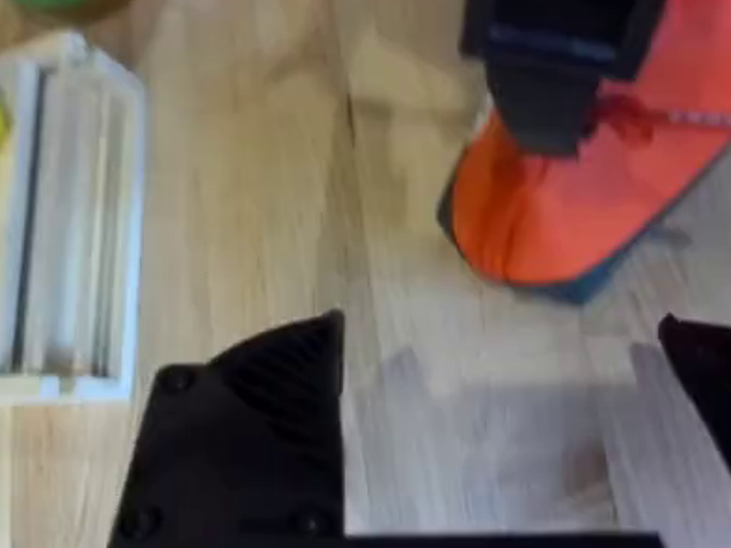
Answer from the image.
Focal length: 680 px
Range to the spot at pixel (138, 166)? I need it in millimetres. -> Depth: 391 mm.
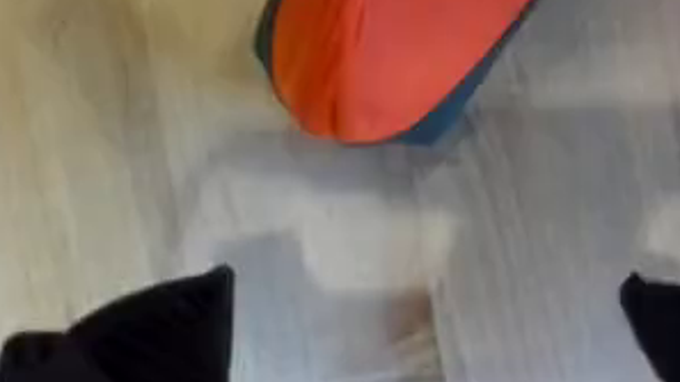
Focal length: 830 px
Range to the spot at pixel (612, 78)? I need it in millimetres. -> Depth: 304 mm.
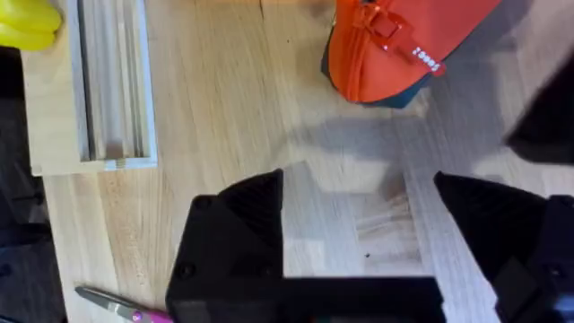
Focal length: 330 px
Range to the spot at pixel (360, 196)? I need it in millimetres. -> Depth: 273 mm.
